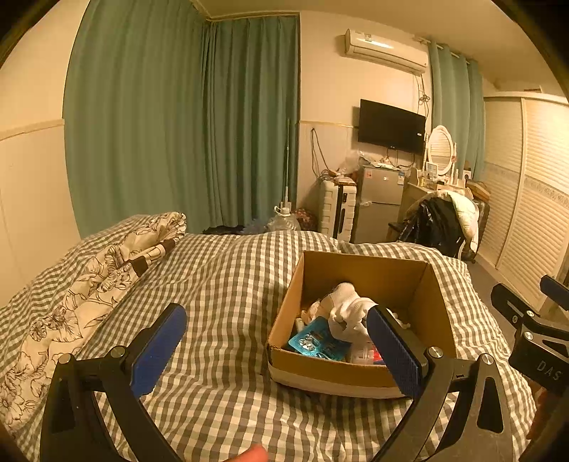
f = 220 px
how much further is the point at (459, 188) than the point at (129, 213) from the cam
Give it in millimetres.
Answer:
641 mm.
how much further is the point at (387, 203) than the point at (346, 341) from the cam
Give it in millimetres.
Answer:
1453 mm.
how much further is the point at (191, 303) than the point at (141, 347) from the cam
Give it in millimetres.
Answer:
301 mm.
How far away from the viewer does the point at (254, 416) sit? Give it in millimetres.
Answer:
184 mm.
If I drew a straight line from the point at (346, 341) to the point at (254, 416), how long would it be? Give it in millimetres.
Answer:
147 mm.
